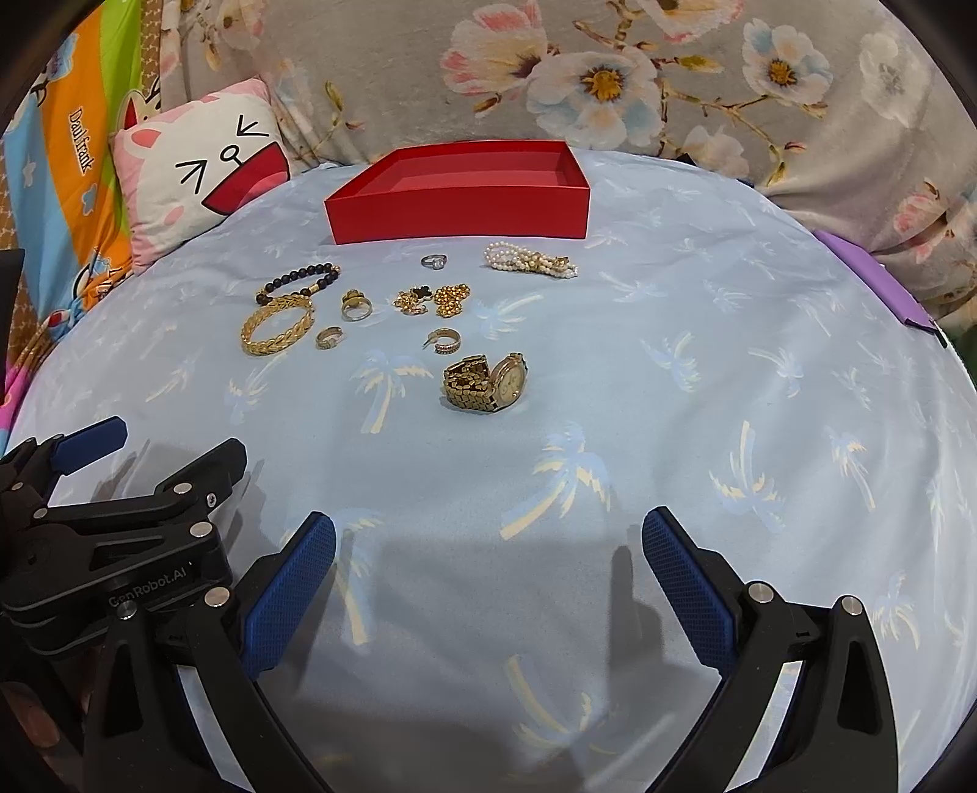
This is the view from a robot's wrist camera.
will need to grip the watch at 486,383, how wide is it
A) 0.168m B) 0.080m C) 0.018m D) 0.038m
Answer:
D
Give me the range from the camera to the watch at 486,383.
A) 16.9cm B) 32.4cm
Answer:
A
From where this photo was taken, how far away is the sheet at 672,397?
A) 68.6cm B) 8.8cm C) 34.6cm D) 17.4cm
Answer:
D
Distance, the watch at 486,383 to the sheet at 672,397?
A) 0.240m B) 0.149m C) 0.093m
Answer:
C
